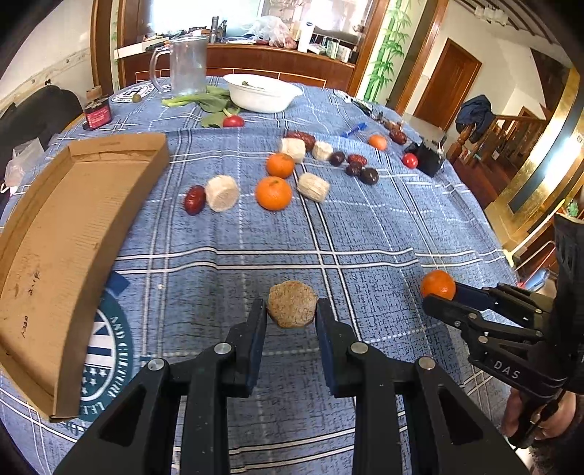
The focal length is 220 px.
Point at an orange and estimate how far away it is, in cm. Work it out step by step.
Pixel: (272, 192)
Edges: (255, 193), (292, 193)
Size in pixels = 292 - 255 = 37 px
Physical size ≈ 3.6 cm
Depth = focal length * physical size / size in pixels = 220 * 3.6 / 37 = 21.4 cm
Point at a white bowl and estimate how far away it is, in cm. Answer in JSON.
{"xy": [276, 94], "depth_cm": 31.5}
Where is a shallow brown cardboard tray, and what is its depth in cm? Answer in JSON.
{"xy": [108, 195], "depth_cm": 19.2}
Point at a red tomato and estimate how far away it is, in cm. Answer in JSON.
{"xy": [410, 160], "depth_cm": 33.9}
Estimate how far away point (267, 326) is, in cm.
15.8
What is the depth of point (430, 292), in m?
0.159
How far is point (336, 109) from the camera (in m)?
0.451
